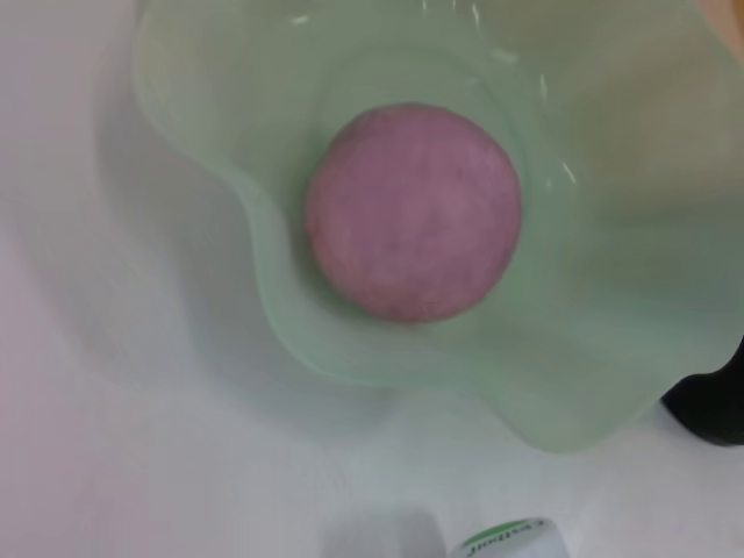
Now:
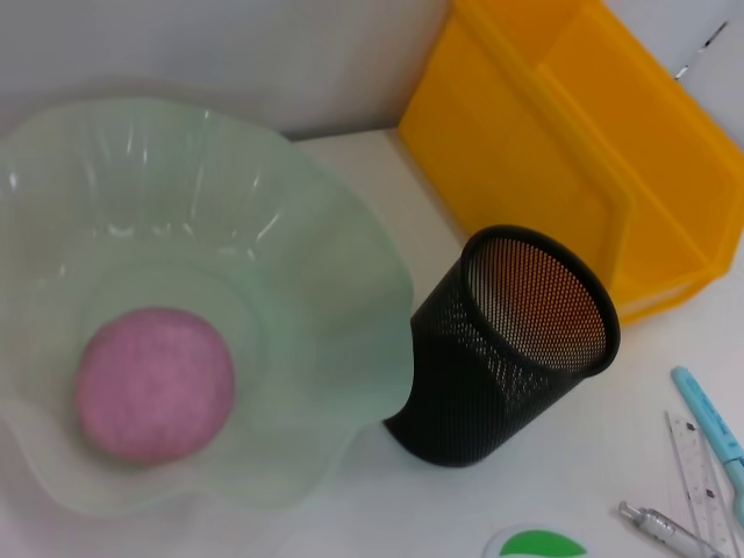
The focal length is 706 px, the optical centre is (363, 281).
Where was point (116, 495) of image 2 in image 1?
[346, 353]
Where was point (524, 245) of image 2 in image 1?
out of view
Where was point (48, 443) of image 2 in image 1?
[277, 255]
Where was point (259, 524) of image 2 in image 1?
[478, 431]
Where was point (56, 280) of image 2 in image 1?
[301, 36]
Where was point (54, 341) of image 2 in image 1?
[285, 116]
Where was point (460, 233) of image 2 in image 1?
out of view
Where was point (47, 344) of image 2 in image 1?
[276, 118]
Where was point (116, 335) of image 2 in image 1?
[394, 132]
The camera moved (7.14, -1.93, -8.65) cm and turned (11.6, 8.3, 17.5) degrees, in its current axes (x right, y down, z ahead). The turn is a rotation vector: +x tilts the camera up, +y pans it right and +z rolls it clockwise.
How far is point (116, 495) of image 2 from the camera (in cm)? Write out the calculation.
Match in image 1: (346, 353)
Lens distortion: small
Without the rotation = (346, 353) rotated by (-11.6, -8.3, -17.5) degrees = (287, 520)
Parallax in x = 287 - 116 = 171 px
Pixels from centre = 287 - 363 = -76 px
Depth = (focal length * move right - pixels from centre * move ahead) / parallax = (706 * 7.14 - (-76) * (-8.65)) / 171 = (5040.84 - 657.4) / 171 = 4383.44 / 171 = 25.6 cm
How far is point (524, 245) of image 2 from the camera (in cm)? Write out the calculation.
Match in image 1: out of view, so can't triangulate
Depth: about 35.0 cm
